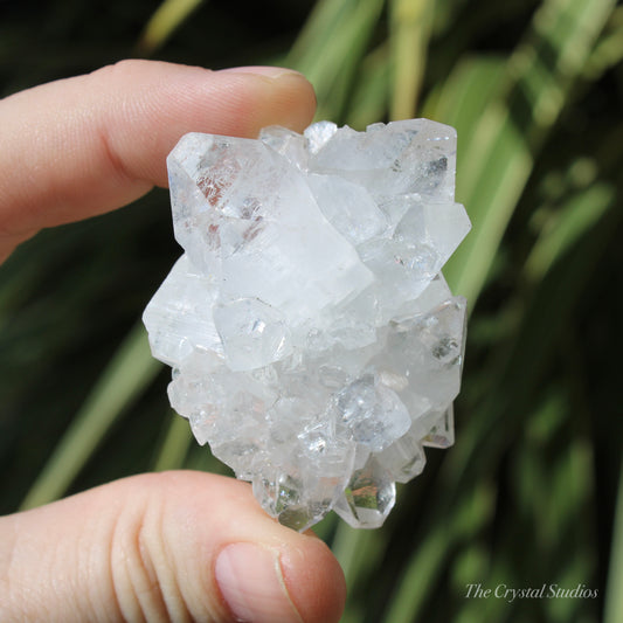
<question>Does the mineral specimen at (316, 309) measure less than 10 cm from side to side?
(A) Yes (B) No</question>
<answer>A</answer>
<question>The mineral specimen at (316, 309) is how far from the camera?
(A) 35.5 cm (B) 22.6 cm (C) 55.9 cm (D) 14.4 cm</question>
<answer>D</answer>
